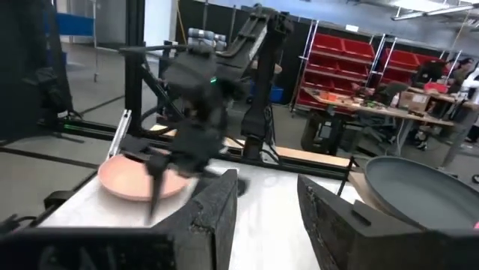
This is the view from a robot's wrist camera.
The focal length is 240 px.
what sideways move puts the gripper in line with the black plate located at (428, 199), in mm? Roughly is fine. Answer in JSON. Count right as positive.

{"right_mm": 305}

How much more must the gripper move forward for its fingers to be level with the black plate, in mm? Roughly is fine. Answer in JSON.

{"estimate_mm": 245}

